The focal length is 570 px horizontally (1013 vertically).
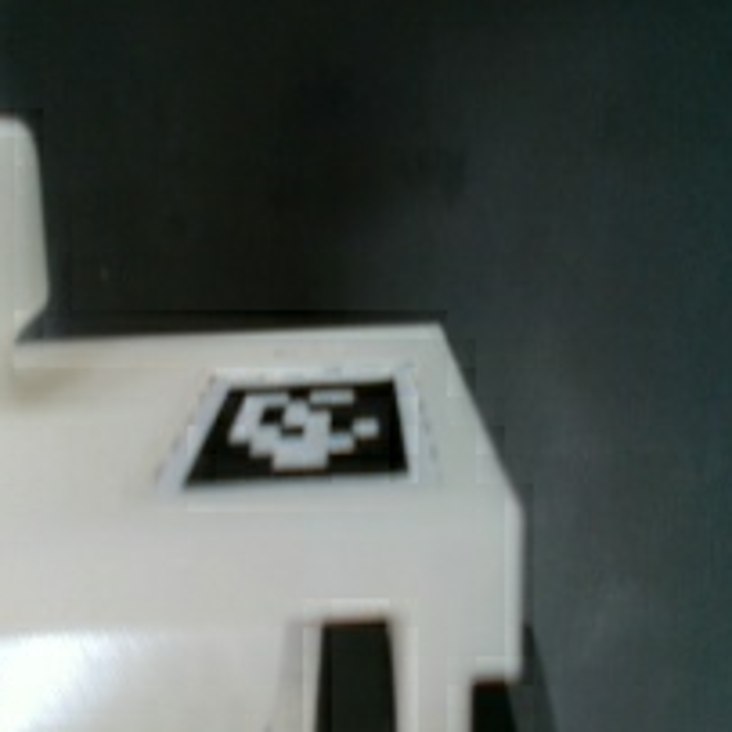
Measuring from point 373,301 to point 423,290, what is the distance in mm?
11

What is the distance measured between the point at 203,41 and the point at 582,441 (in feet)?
0.319

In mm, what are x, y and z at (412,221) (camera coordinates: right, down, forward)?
(10, -18, 122)

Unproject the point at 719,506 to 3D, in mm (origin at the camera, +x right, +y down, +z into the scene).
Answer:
(85, 19, 137)

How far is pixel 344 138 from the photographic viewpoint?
0.390 ft

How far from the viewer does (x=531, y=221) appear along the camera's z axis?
0.123m

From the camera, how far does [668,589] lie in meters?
0.142

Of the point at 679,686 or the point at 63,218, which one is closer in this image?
the point at 63,218

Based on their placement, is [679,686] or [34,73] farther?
[679,686]

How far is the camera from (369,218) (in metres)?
0.122

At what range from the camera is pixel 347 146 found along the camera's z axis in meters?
0.119

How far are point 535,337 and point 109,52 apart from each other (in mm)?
96

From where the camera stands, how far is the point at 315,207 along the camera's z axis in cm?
12.2

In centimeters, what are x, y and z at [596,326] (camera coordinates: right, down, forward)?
(5.2, -0.5, 12.8)

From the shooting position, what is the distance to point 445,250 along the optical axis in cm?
12.4

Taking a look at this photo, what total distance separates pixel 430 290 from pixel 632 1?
52 mm

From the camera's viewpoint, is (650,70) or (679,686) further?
(679,686)

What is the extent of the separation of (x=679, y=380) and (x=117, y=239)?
126 mm

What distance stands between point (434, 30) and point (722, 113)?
6.2cm

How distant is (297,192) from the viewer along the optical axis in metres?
0.121

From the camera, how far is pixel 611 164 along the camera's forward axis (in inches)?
4.76
